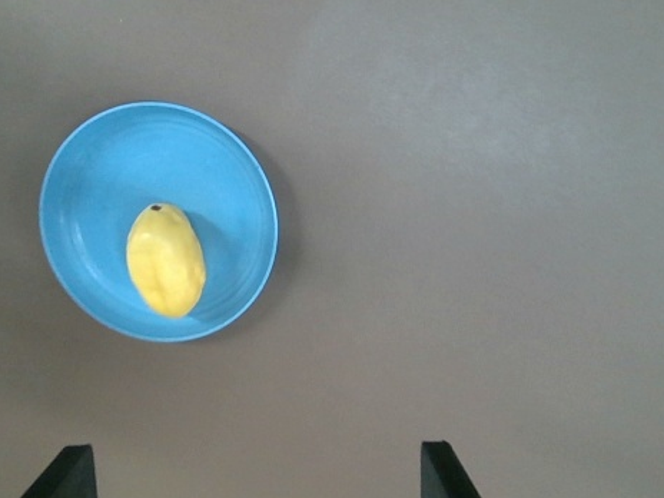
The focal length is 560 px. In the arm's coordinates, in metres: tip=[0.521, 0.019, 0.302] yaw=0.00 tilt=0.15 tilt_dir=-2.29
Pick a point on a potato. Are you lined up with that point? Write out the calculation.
Potato: pixel (166, 262)
Spot straight below the gripper: (314, 242)
Gap right in the picture ≈ -0.107 m
Gap up in the picture ≈ -0.004 m
Picture right, in the arm's axes = (cos(yaw), sin(yaw)) = (cos(0.00), sin(0.00)) = (1.000, 0.000)
Picture up, in the arm's axes = (-sin(yaw), cos(yaw)) = (0.000, 1.000)
Move = gap right · picture right + gap up · picture up = -0.107 · (1.000, 0.000) + (-0.004) · (0.000, 1.000) = (-0.107, -0.004) m
Target = tip + move = (0.521, 0.019) + (-0.107, -0.004) = (0.414, 0.015) m
Distance to move = √((-0.107)² + (-0.004)²) = 0.107 m
Lined up (within 0.02 m)? 0.107 ≥ 0.02, so no
